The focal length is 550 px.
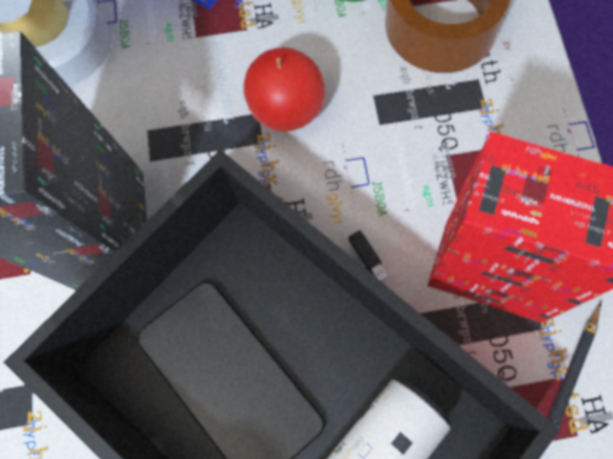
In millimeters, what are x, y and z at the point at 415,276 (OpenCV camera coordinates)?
(89, 39, 445)

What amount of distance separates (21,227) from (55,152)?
46mm

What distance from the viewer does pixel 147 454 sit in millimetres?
388

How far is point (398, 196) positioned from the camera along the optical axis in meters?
0.469

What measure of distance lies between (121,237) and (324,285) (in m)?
0.155

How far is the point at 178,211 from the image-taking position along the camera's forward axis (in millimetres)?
404

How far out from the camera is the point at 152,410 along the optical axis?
426mm

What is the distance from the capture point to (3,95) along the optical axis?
1.019 ft

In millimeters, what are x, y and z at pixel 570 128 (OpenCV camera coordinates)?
(235, -90, 476)

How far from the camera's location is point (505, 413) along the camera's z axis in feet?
1.200

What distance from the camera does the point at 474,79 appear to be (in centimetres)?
49.9

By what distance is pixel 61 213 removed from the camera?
32.6 cm

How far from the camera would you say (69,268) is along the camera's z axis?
41.0cm

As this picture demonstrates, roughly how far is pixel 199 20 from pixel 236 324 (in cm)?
29.3

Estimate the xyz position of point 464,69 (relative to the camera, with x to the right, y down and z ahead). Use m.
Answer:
(0.145, -0.146, 0.503)
